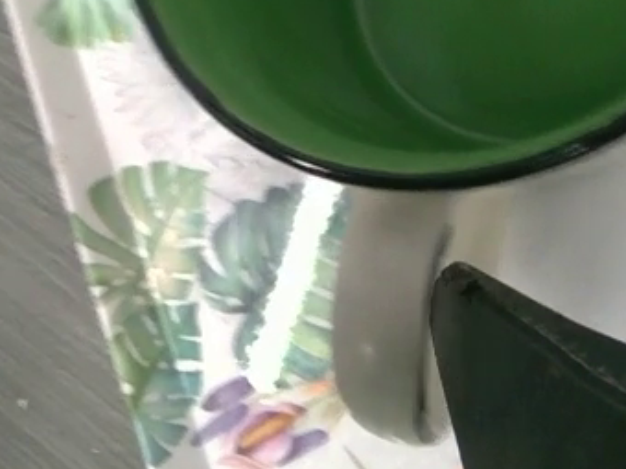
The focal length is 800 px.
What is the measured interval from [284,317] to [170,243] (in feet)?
0.149

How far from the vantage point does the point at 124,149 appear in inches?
10.25

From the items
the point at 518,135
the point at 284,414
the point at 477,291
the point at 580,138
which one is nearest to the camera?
the point at 580,138

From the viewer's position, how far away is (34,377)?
29.3 centimetres

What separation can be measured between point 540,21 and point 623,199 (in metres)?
0.047

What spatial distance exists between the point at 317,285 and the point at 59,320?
0.352ft

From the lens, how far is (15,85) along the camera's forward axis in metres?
0.284

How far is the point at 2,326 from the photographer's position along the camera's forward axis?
0.297m

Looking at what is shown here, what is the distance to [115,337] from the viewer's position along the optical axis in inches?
9.88

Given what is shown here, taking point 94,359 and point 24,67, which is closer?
point 24,67

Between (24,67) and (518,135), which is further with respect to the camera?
(24,67)

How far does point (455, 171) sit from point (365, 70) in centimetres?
11.4

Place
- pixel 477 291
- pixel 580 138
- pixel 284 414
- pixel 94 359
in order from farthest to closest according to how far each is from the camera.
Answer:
1. pixel 94 359
2. pixel 284 414
3. pixel 477 291
4. pixel 580 138

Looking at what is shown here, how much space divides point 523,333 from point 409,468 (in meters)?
0.131

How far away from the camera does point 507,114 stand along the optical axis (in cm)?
20.1

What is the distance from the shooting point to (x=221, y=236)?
0.248m

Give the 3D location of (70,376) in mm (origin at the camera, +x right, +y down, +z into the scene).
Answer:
(-89, 52, 286)

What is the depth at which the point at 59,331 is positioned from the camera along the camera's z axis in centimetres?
28.6

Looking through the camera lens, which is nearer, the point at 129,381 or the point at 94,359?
the point at 129,381

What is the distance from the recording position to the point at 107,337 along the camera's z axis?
25.1 centimetres

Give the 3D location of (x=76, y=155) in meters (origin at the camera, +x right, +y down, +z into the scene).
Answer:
(-0.079, -0.026, 0.257)

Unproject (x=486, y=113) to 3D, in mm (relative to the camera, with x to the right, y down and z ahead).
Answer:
(43, -30, 203)

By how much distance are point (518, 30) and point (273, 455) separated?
0.142 m
